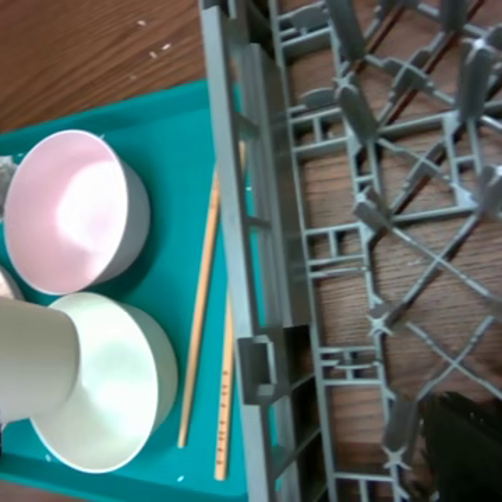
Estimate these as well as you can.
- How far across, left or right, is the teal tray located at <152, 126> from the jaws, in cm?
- Left by 4.9 cm
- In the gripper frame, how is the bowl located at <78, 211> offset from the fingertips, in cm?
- Left by 11.2 cm, down by 5.6 cm, forward by 27.9 cm
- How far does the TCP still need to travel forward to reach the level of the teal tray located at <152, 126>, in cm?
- 28.9 cm
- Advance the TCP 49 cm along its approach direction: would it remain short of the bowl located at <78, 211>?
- No
